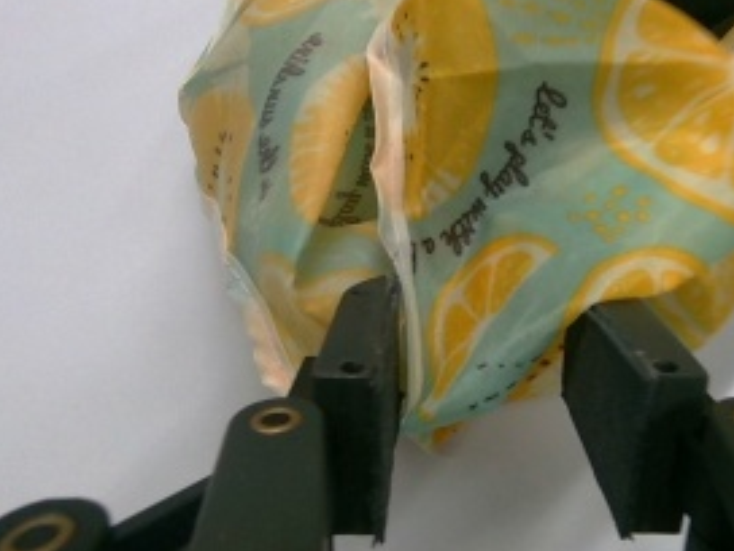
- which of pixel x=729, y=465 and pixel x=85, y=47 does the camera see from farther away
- Pixel x=85, y=47 is the farther one.
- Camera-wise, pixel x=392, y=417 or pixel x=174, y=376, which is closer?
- That's pixel x=392, y=417.
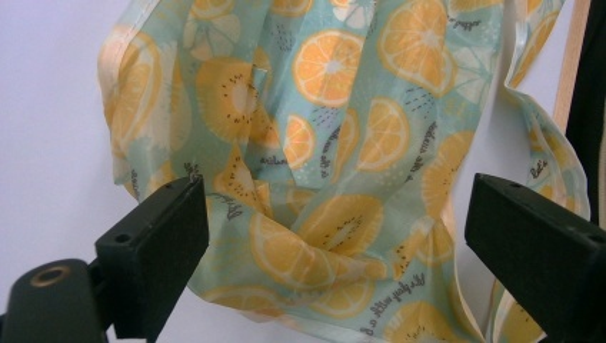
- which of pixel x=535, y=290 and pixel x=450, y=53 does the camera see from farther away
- Pixel x=450, y=53 is the farther one.
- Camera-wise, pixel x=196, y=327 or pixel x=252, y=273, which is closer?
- That's pixel x=252, y=273.
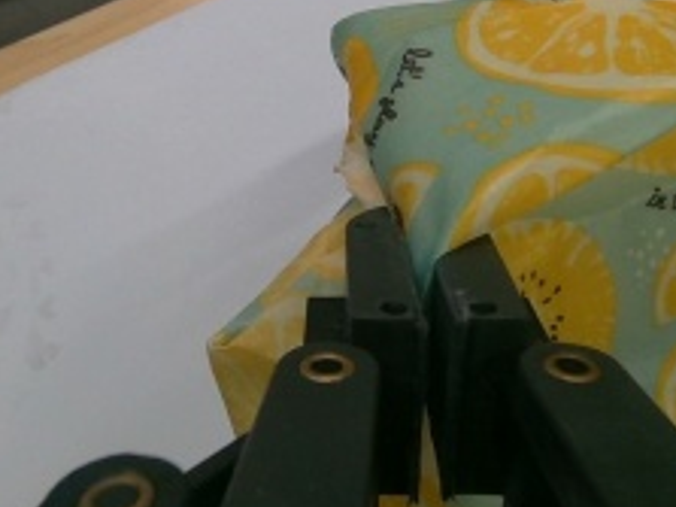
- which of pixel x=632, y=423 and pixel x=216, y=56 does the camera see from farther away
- Pixel x=216, y=56 is the farther one.
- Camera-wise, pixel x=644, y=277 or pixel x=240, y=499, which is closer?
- That's pixel x=240, y=499.
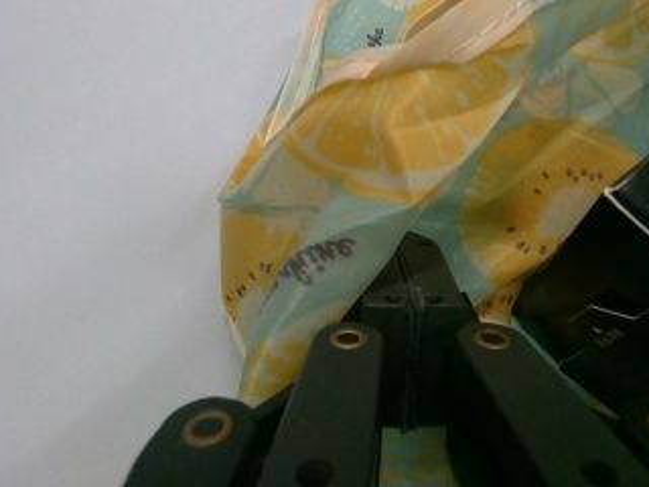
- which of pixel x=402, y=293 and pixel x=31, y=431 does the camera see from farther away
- Pixel x=31, y=431 is the farther one.
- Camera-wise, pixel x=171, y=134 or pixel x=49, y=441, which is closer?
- That's pixel x=49, y=441.
